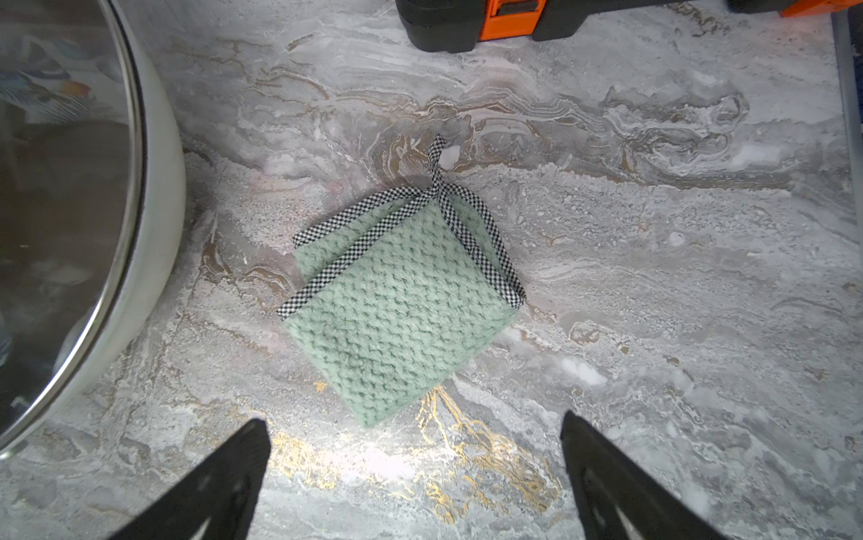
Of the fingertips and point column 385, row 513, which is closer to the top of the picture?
the fingertips
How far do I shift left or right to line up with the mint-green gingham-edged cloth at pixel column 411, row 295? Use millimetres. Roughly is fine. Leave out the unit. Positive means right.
-6
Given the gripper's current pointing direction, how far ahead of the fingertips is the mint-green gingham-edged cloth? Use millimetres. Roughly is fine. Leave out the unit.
117
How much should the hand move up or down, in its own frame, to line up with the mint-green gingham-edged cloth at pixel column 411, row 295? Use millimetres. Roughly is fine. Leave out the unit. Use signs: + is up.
-24
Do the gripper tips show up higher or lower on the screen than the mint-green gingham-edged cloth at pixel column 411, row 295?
lower
